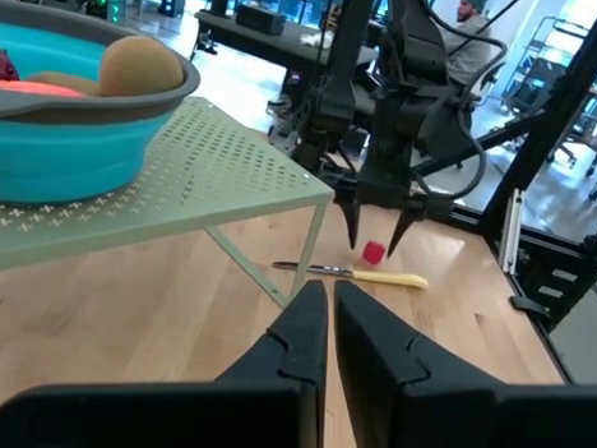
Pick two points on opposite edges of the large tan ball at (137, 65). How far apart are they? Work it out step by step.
Actual span ≈ 4.8 cm
Edges: (100, 69), (177, 61)
Span in pixels = √((177 − 100)² + (69 − 61)²) = 77 px
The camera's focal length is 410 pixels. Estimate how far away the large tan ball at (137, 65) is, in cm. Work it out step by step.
Distance = focal length × actual span / span in pixels = 410 × 4.8 / 77 = 25.6 cm
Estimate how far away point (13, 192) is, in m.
0.220
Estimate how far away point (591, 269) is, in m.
0.773
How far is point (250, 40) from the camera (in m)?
1.151
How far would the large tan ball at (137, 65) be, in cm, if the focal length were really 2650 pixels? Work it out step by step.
Distance = focal length × actual span / span in pixels = 2650 × 4.8 / 77 = 165.2 cm
